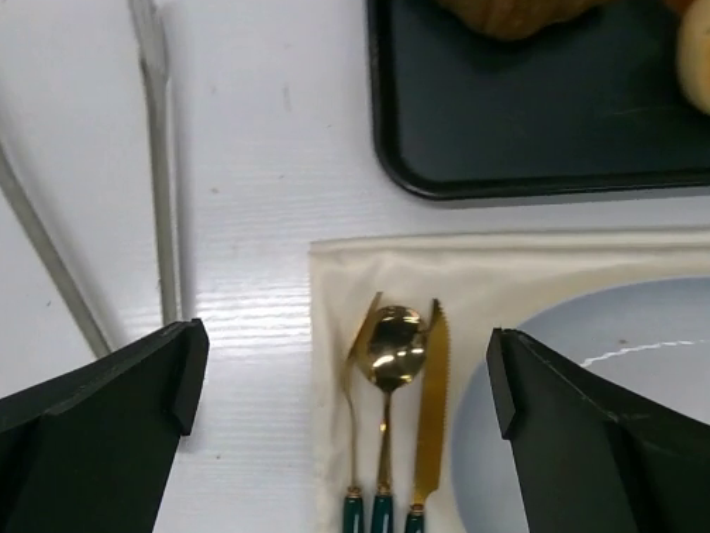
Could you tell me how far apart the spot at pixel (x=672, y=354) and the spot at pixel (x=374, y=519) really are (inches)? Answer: About 7.2 inches.
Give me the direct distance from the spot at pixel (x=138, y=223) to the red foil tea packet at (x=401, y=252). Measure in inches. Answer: I don't see any red foil tea packet in this image.
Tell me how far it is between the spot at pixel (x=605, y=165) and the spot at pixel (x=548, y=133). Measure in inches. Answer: About 1.5 inches.
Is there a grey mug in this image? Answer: No.
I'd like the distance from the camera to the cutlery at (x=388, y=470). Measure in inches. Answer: About 11.7 inches.
